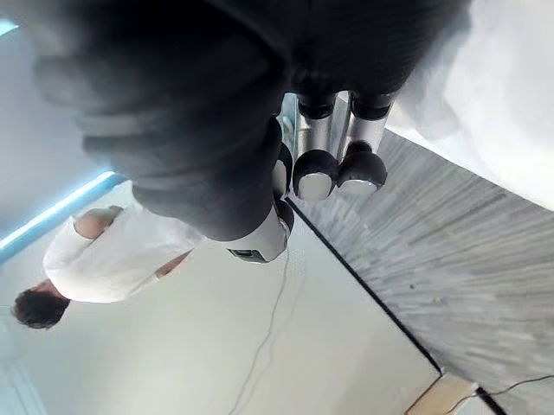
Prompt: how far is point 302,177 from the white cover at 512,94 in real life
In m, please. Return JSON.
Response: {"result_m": 0.09}

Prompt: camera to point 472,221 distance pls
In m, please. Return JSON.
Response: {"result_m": 0.79}

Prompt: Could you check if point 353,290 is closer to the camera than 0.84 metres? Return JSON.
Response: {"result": false}

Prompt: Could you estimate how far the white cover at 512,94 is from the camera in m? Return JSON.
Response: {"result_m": 0.10}

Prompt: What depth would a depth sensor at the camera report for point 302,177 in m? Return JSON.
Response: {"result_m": 0.11}

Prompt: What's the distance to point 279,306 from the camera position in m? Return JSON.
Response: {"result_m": 1.66}

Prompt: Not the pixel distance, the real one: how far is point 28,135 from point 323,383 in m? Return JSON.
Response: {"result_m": 2.10}

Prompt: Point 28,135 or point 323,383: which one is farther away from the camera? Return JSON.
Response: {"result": "point 323,383"}

